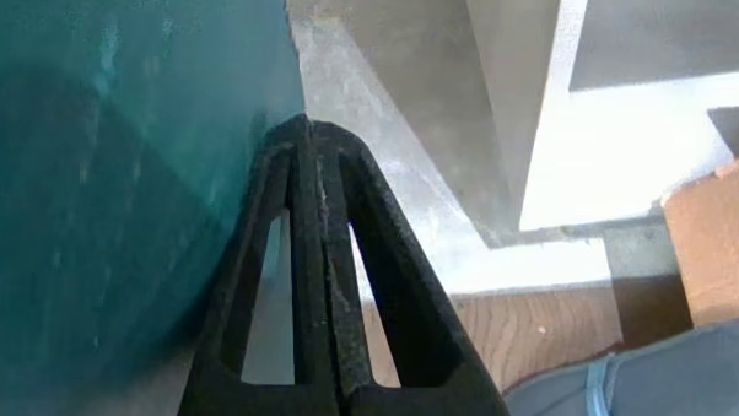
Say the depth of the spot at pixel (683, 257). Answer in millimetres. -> 720 mm
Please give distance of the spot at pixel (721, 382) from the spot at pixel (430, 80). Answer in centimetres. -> 50.8 cm
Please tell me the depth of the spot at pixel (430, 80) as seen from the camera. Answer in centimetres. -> 100.4 cm
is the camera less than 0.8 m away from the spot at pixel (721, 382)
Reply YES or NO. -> YES
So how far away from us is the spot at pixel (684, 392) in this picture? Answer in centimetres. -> 63.7 cm
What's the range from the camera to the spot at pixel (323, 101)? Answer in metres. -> 0.992 m
